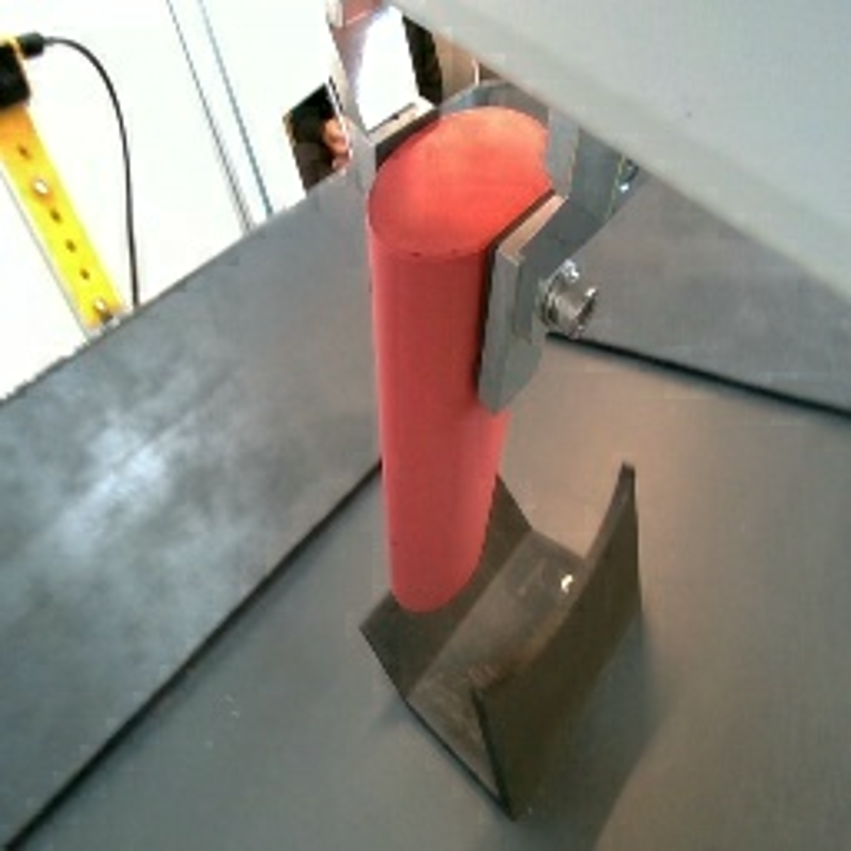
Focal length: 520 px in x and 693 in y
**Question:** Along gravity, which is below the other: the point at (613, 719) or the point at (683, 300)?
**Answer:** the point at (613, 719)

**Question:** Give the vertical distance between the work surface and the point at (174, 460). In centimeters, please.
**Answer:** 7.9 cm

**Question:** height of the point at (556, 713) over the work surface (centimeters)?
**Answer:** 1.9 cm

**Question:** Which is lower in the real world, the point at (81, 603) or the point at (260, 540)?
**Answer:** the point at (260, 540)

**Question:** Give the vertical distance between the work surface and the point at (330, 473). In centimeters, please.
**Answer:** 2.2 cm

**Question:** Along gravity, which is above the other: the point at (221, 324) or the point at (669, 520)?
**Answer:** the point at (221, 324)

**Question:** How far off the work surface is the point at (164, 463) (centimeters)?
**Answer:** 8.1 cm

